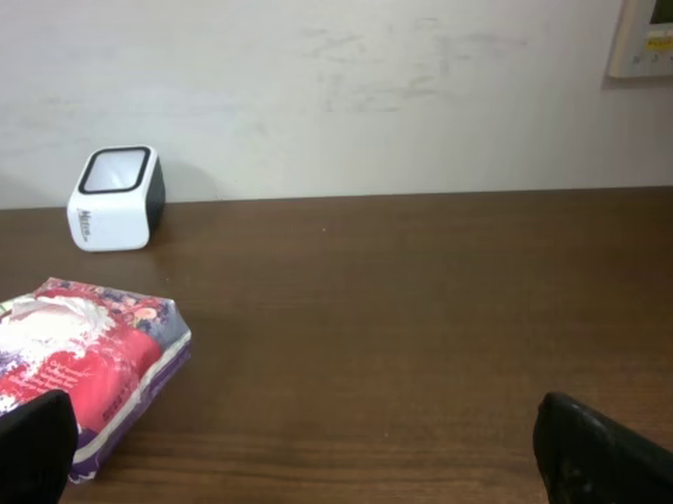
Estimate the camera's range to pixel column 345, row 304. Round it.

around 41 cm

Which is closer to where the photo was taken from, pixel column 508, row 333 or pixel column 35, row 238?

pixel column 508, row 333

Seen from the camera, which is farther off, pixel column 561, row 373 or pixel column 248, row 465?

pixel column 561, row 373

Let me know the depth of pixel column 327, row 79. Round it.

around 56 cm

